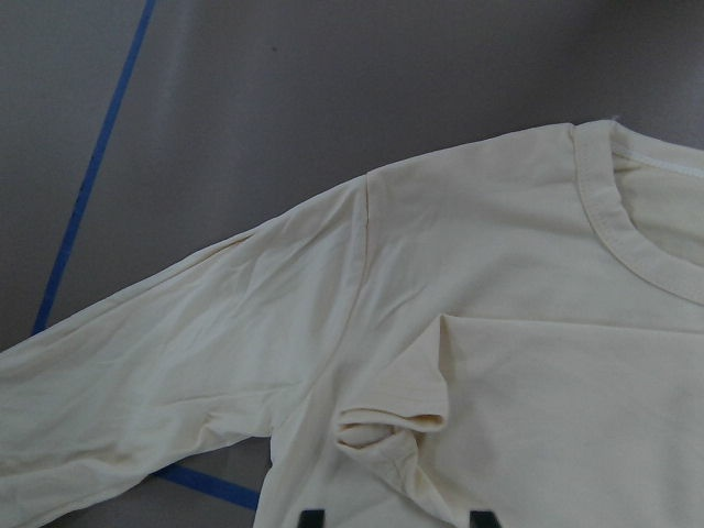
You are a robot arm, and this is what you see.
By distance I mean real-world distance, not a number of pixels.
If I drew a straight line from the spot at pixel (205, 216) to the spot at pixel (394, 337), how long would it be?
About 151 millimetres.

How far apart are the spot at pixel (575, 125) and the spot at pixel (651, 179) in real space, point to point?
About 50 millimetres.

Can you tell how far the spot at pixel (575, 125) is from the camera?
About 291 millimetres.

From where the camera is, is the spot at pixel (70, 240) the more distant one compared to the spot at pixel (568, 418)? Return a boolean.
True

